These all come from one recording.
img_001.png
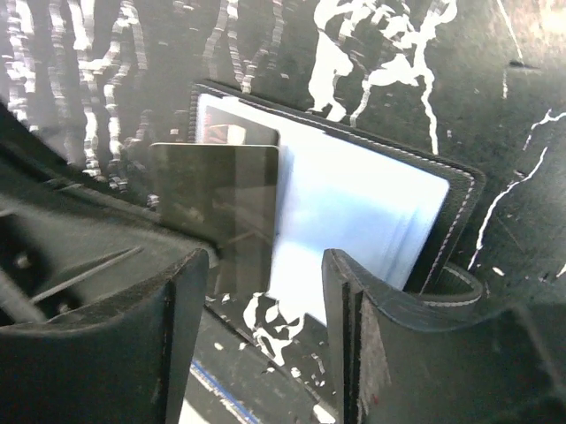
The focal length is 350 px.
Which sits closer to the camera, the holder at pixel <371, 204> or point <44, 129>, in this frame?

The holder at pixel <371, 204>.

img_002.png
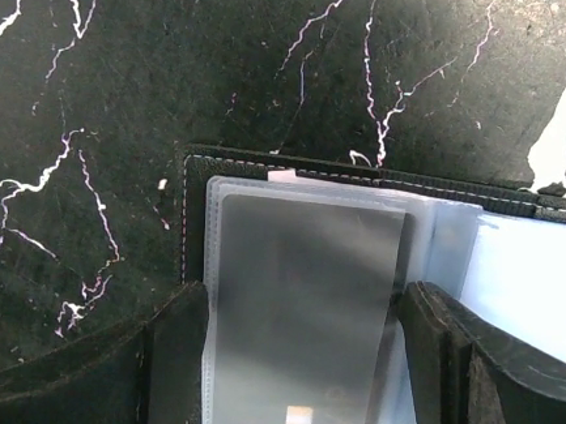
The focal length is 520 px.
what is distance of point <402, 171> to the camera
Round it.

Roughly 14 centimeters.

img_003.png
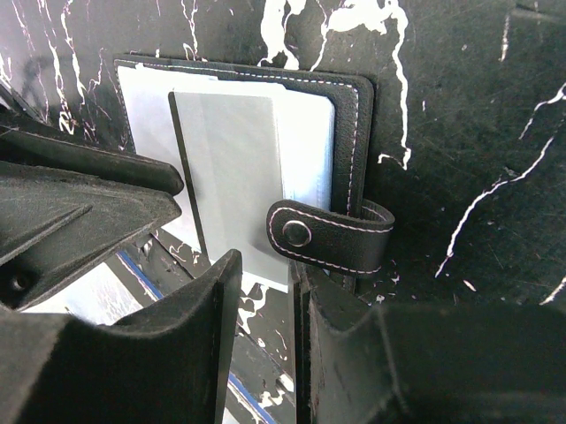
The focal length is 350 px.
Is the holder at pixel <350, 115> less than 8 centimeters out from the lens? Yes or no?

No.

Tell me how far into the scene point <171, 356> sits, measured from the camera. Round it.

Roughly 5 centimeters.

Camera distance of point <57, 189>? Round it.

Roughly 13 centimeters.

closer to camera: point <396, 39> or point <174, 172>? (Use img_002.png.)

Point <396, 39>.

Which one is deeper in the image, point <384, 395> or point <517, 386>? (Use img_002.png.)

Point <384, 395>.

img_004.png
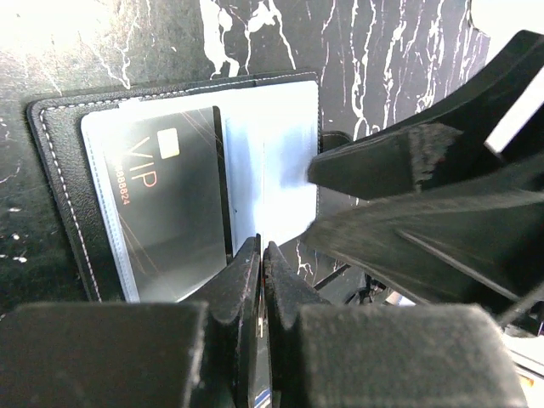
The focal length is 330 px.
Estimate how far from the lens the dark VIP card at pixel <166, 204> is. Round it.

Roughly 14 centimeters.

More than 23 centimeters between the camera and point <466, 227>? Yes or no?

No.

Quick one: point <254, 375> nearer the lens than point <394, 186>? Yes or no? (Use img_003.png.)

No.

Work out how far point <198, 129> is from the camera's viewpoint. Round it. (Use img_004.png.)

Roughly 14 centimeters.

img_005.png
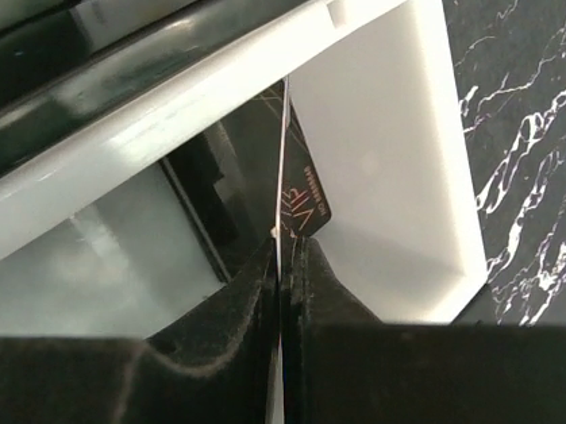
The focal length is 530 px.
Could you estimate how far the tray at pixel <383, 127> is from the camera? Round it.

Roughly 16 centimeters.

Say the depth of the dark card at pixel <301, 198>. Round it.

Roughly 22 centimeters.

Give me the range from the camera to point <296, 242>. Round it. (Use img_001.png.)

Roughly 18 centimeters.

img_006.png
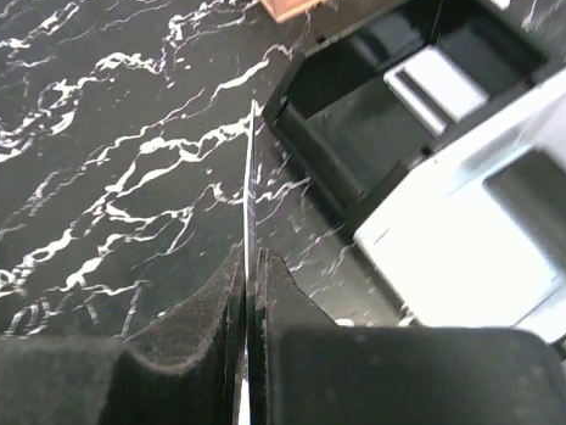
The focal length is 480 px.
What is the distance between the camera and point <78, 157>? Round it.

Roughly 41 centimeters.

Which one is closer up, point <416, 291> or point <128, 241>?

Point <416, 291>.

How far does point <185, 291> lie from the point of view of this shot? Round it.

Roughly 35 centimeters.

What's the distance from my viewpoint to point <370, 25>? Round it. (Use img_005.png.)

Roughly 14 centimeters.

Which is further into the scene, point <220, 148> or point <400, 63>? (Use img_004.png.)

Point <400, 63>.

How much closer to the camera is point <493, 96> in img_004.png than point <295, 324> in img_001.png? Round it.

6 centimeters.

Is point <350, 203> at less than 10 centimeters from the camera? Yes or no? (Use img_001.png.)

No.

